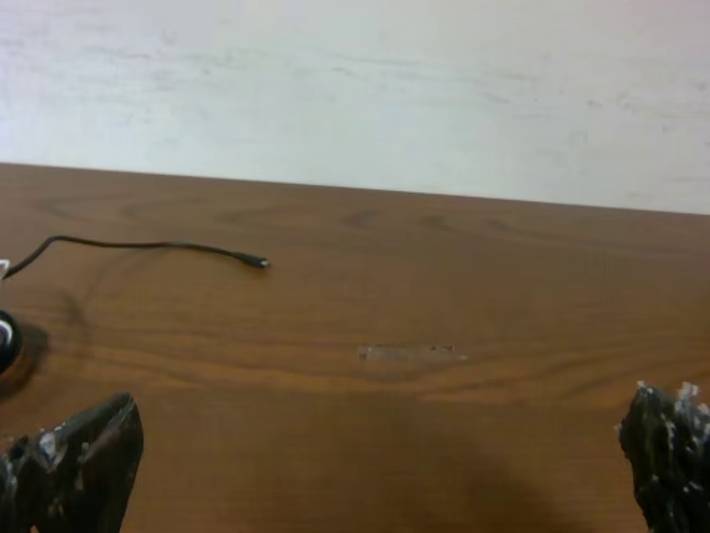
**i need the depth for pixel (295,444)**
284 millimetres from the camera.

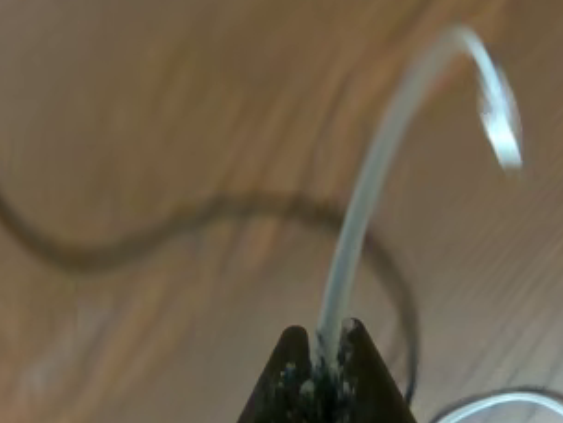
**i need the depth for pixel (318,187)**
351 millimetres from the camera.

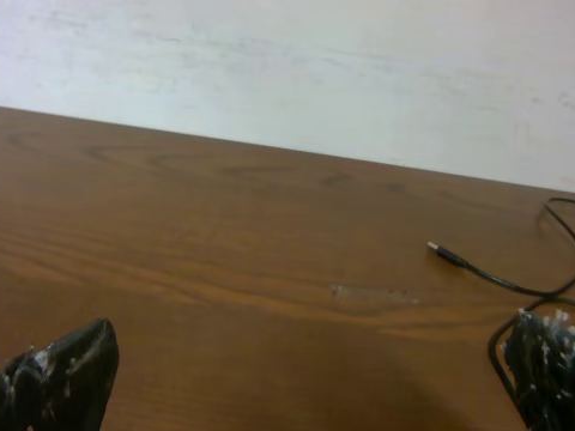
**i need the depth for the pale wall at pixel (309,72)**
554 millimetres from the camera.

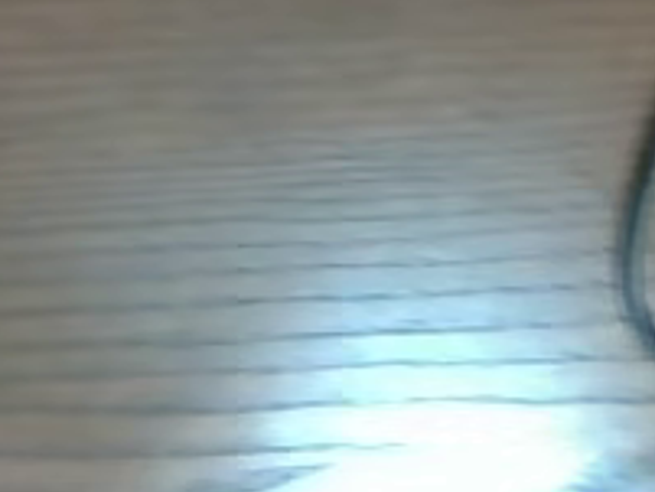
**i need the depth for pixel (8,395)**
247 millimetres from the camera.

